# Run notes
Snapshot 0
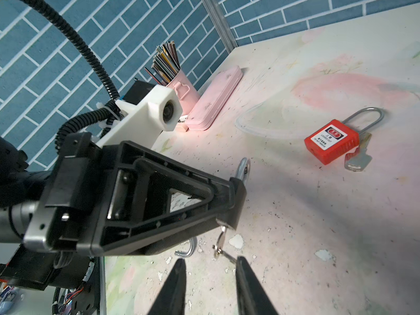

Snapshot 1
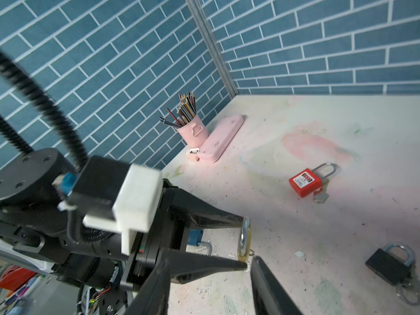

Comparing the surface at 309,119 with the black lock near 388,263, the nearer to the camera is the black lock near 388,263.
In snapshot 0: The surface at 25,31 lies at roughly four hundred forty-nine millimetres from the camera.
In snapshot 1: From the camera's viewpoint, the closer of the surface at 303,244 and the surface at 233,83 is the surface at 303,244.
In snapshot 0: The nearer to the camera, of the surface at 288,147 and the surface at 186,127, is the surface at 288,147.
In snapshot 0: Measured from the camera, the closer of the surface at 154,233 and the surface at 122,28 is the surface at 154,233.
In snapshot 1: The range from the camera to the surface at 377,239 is two hundred fifty-five millimetres.
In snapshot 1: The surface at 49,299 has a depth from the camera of five hundred thirty-three millimetres.
